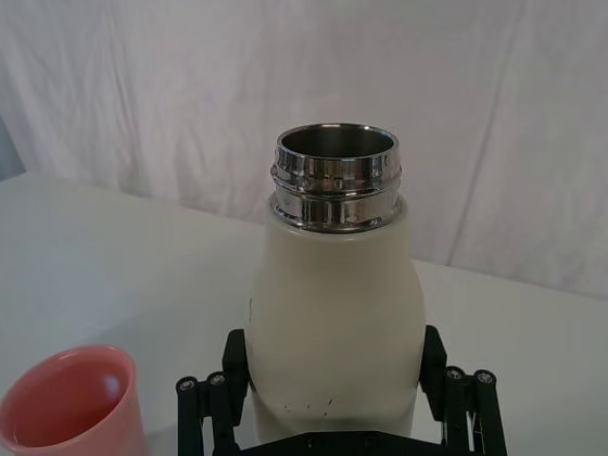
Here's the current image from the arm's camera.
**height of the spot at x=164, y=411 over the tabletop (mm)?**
0 mm

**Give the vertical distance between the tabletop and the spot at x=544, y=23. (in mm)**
239 mm

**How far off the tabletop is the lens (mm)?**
273 mm

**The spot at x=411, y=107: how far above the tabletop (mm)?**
152 mm

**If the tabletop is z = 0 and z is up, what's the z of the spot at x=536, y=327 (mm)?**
0 mm

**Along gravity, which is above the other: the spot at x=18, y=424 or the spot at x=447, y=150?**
the spot at x=447, y=150

